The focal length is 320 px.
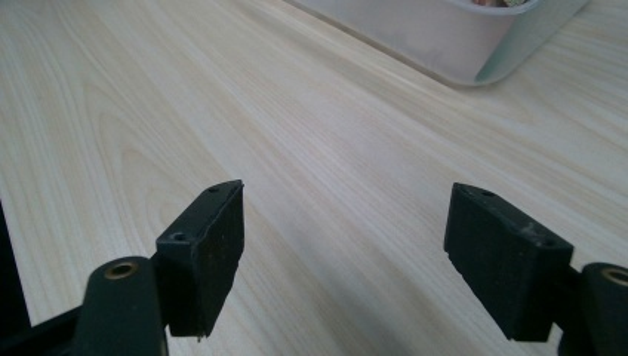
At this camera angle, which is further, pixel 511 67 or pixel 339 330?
pixel 511 67

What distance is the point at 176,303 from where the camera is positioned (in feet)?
0.217

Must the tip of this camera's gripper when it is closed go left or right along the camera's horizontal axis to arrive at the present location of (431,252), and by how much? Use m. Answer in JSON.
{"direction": "right", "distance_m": 0.040}

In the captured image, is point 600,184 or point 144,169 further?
point 144,169

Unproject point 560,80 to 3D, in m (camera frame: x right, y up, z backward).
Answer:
(0.134, 0.053, -0.174)

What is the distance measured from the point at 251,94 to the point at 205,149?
4.6 centimetres

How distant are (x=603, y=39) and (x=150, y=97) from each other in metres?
0.279

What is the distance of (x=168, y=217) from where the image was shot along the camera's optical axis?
0.160 m

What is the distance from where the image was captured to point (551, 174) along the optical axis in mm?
146

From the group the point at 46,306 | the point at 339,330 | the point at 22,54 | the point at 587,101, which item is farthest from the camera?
the point at 22,54

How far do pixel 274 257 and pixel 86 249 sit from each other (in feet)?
0.313

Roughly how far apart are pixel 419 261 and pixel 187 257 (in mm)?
99

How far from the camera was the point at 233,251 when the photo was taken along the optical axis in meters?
0.087

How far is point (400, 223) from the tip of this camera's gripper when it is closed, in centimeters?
4.4

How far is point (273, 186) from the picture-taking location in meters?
0.161

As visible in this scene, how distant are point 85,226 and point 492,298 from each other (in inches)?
7.19

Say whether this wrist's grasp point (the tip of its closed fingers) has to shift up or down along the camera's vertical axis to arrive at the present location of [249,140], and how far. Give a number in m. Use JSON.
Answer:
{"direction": "up", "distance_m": 0.028}

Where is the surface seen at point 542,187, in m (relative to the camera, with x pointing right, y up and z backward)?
(0.103, -0.004, -0.143)

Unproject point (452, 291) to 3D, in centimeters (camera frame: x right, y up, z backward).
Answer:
(5.4, -4.4, -12.5)

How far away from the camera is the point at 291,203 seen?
0.507 feet

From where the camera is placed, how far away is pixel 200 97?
20.5 centimetres

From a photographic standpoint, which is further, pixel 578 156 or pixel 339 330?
pixel 578 156

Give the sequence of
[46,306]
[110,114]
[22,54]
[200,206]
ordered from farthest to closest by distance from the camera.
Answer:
[22,54] → [110,114] → [46,306] → [200,206]

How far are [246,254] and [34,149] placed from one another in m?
0.165

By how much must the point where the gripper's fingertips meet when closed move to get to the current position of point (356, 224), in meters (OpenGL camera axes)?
(0.010, -0.014, -0.032)

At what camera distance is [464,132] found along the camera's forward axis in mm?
164

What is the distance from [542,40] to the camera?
182mm
